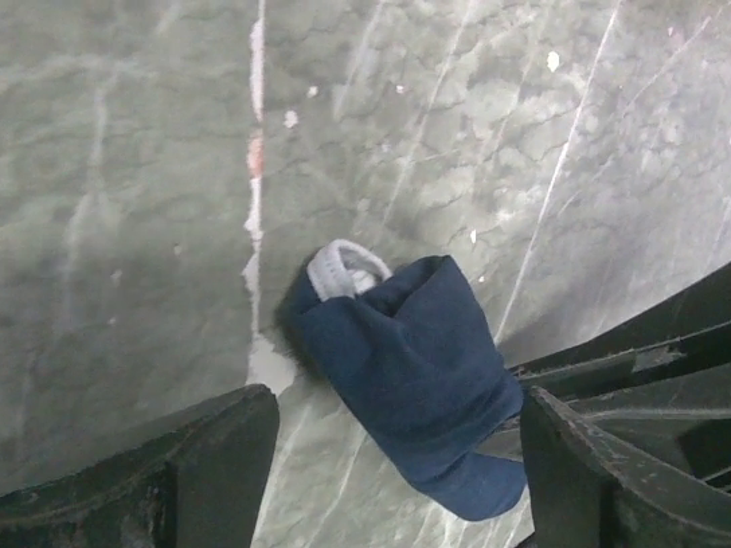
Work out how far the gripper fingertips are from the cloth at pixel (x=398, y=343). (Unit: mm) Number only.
13
